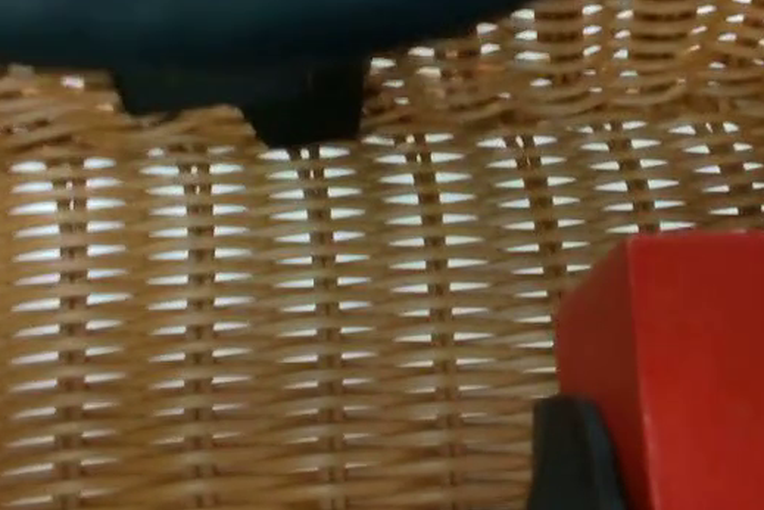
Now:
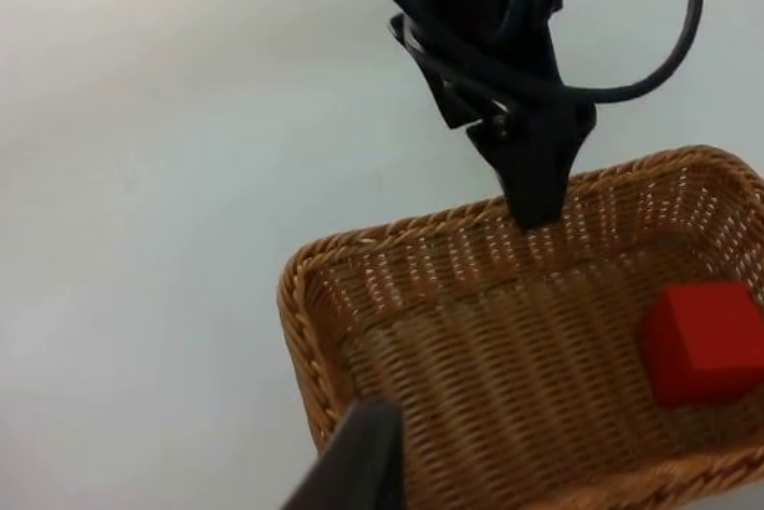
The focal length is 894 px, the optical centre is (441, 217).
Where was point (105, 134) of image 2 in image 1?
out of view
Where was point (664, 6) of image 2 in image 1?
out of view
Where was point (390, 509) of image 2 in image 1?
on the gripper
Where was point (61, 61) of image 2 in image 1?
out of view
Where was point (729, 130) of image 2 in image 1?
out of view
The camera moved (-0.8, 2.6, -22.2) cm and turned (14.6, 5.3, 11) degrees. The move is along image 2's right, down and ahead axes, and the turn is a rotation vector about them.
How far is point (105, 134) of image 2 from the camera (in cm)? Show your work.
Same point in image 1: out of view, so can't triangulate
Estimated depth ≈ 58.9 cm
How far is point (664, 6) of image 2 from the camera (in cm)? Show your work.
Same point in image 1: out of view, so can't triangulate
Estimated depth ≈ 72.4 cm
